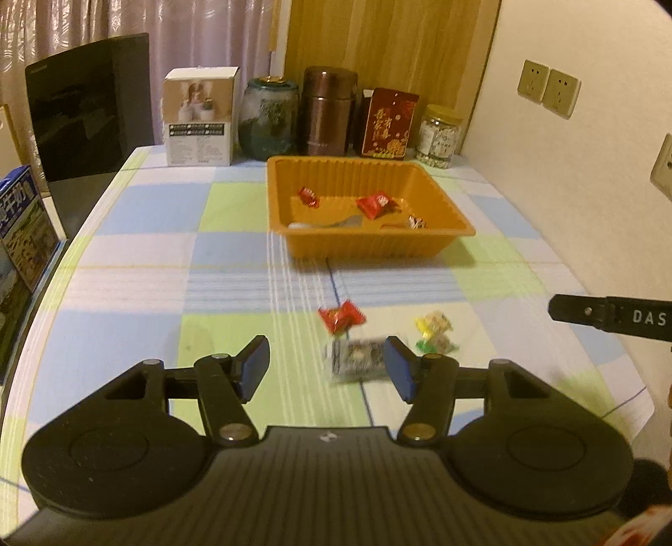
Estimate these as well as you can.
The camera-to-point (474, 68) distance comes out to 61.9 cm.
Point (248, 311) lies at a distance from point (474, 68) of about 77.6 cm.
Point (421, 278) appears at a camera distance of 40.4 cm.
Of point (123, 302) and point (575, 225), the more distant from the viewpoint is point (575, 225).
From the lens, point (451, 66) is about 61.2 cm away.
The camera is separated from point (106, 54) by 46.9 cm.
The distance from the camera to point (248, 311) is 33.1 cm.
